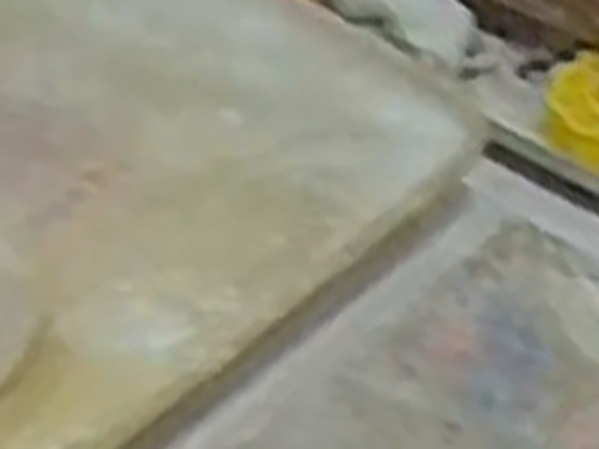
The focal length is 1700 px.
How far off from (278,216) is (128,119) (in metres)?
0.066

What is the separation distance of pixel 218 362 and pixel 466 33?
261 millimetres

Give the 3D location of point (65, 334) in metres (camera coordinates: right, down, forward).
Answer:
(-0.065, 0.031, 0.483)

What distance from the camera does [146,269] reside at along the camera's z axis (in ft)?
1.634

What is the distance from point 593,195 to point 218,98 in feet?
0.511

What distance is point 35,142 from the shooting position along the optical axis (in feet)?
1.758

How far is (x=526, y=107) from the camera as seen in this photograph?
658 millimetres

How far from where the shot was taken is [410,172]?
1.650 feet

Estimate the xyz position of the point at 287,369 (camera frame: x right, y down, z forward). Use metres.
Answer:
(-0.003, 0.042, 0.490)

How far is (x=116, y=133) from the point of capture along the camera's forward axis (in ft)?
1.763

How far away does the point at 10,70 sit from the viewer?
1.826 ft

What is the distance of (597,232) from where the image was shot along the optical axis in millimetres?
627

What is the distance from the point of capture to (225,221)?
1.669 ft

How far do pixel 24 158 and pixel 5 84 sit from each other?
0.111 feet

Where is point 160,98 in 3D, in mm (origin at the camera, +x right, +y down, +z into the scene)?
(-43, -39, 546)

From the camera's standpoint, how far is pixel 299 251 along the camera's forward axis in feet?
1.618
